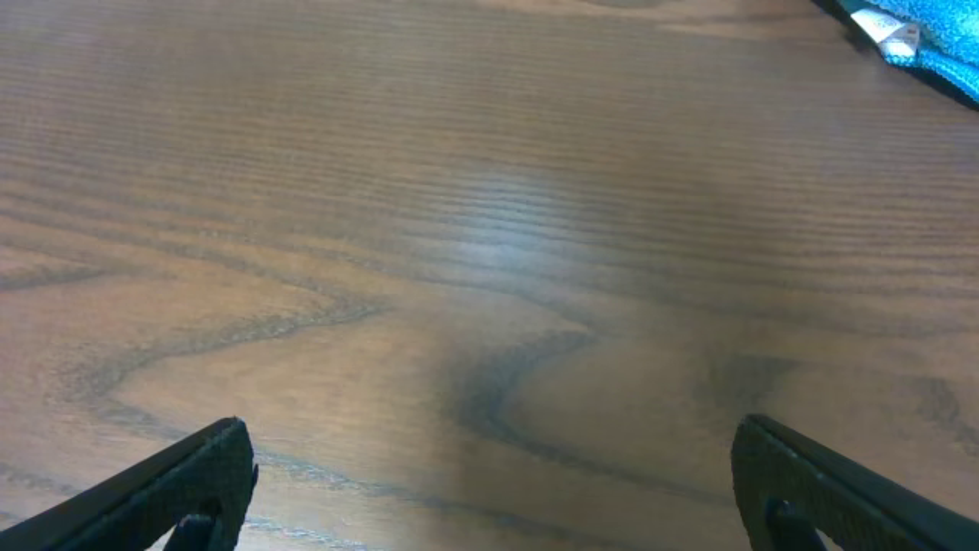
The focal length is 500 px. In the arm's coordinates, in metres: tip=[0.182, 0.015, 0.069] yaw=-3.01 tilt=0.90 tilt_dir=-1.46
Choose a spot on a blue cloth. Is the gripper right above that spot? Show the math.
Blue cloth: at (953, 35)
Where the gripper would land: (481, 487)
Offset right in the picture: about 0.215 m
Offset up in the picture: about 0.188 m
Picture right, in the arm's axes = (cos(yaw), sin(yaw)) = (cos(-3.01), sin(-3.01)) = (-0.991, -0.131)
Picture up, in the arm's axes = (-sin(yaw), cos(yaw)) = (0.131, -0.991)
Move = offset right * picture right + offset up * picture up = 0.215 * (-0.991, -0.131) + 0.188 * (0.131, -0.991) = (-0.188, -0.214) m
New position = tip + move = (0.182, 0.015) + (-0.188, -0.214) = (-0.006, -0.199) m
Length of the move = sqrt((-0.188)^2 + (-0.214)^2) = 0.285 m
Lined up (within 0.02 m)? 0.285 >= 0.02, so no
